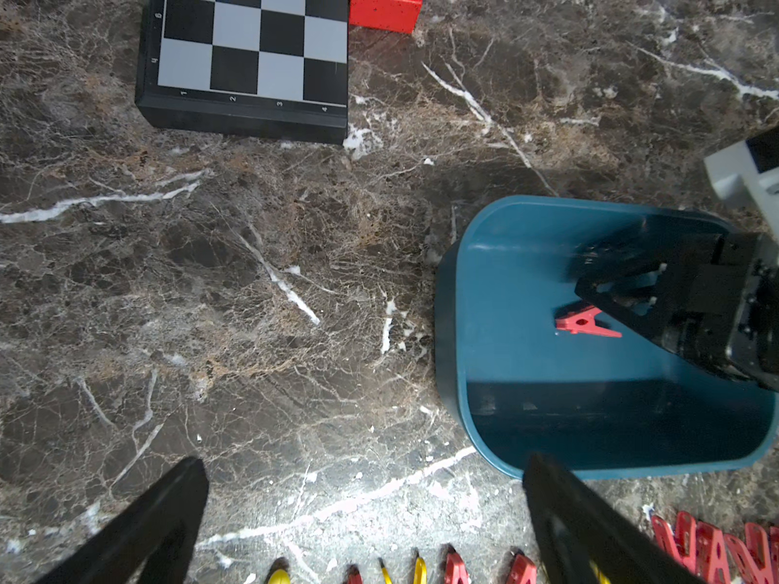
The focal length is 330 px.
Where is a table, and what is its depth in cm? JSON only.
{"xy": [256, 304], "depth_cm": 24.1}
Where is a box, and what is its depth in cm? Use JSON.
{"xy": [510, 243], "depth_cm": 27.4}
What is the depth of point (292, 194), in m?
0.26
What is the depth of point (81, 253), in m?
0.23
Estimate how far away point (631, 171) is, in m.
0.32
